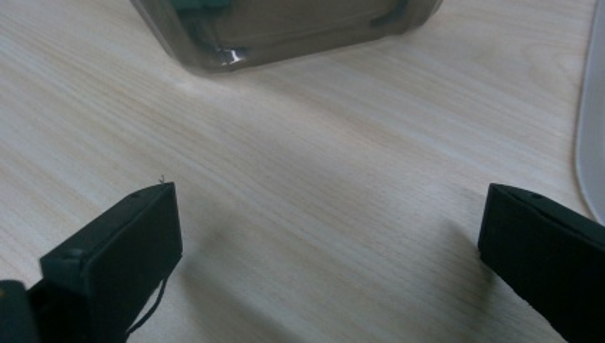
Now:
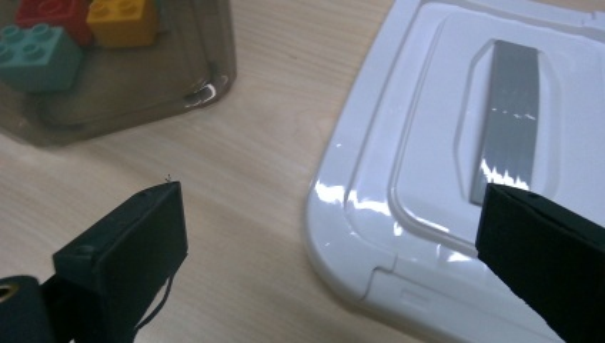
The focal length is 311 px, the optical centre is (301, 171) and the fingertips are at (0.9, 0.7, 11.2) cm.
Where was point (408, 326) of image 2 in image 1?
out of view
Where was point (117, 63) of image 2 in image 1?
out of view
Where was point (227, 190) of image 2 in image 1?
[454, 139]
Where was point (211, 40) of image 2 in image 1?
out of view
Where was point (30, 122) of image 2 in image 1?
[182, 44]
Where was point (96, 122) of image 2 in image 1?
[262, 46]
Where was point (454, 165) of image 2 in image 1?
out of view
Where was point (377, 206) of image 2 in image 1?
out of view
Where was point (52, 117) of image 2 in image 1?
[210, 39]
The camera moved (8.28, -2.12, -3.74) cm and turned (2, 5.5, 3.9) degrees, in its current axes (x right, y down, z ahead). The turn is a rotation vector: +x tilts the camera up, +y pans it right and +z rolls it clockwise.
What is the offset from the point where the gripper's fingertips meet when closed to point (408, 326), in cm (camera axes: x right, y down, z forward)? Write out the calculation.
In image 1: out of view, so can't triangulate
Depth ≈ 12.6 cm
Right of the camera = (x - centre x) * depth / focal length = (408 - 301) * 12.6 / 311 = 4.3 cm
Down from the camera = (y - centre y) * depth / focal length = (326 - 171) * 12.6 / 311 = 6.3 cm
Offset = (right, down, depth) - fingertips = (4.3, 6.3, 12.6) - (0.9, 0.7, 11.2) = (3.4, 5.6, 1.4) cm
Between the fingers? no
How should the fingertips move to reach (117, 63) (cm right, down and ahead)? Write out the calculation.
In image 1: out of view, so can't triangulate
Depth ≈ 18.8 cm
Right of the camera = (x - centre x) * depth / focal length = (117 - 301) * 18.8 / 311 = -11.1 cm
Down from the camera = (y - centre y) * depth / focal length = (63 - 171) * 18.8 / 311 = -6.5 cm
Offset = (right, down, depth) - fingertips = (-11.1, -6.5, 18.8) - (0.9, 0.7, 11.2) = (-12.0, -7.2, 7.6) cm
Between the fingers? no
